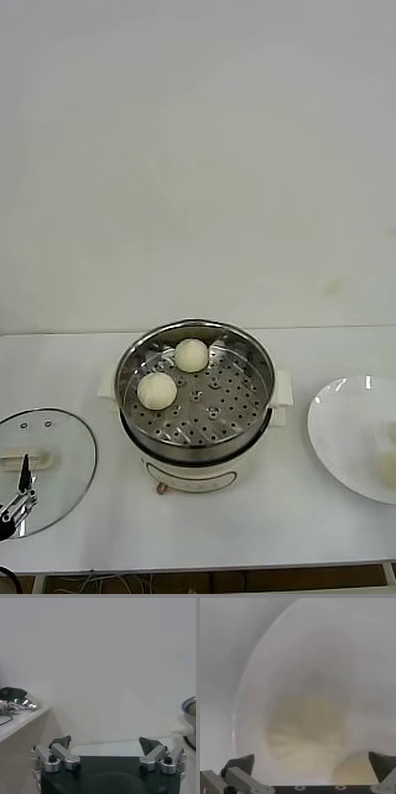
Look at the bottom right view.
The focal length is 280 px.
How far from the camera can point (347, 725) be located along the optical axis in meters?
0.312

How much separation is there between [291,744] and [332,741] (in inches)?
1.79

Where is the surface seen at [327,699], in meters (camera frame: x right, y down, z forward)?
(0.031, 0.004, 0.304)

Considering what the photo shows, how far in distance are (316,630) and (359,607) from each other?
0.051 metres

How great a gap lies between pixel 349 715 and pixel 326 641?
0.085 m

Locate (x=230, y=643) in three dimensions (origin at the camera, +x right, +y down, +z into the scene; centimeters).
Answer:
(-6.9, -5.3, 28.9)

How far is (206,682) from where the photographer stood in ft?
0.949

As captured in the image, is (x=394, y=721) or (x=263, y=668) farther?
(x=394, y=721)

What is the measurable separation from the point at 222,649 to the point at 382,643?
0.169m

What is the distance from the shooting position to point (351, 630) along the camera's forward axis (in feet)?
0.965

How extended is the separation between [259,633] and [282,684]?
5.8cm

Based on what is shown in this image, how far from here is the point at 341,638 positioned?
0.968ft

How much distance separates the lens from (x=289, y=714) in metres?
0.299

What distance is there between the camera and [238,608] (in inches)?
11.30

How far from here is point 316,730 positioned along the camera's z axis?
1.005 ft

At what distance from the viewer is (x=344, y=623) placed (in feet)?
0.955

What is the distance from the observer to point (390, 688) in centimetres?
31.3

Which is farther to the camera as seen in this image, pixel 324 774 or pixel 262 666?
pixel 324 774

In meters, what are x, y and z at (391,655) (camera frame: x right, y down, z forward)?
(0.102, -0.044, 0.307)

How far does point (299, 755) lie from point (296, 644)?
0.386ft
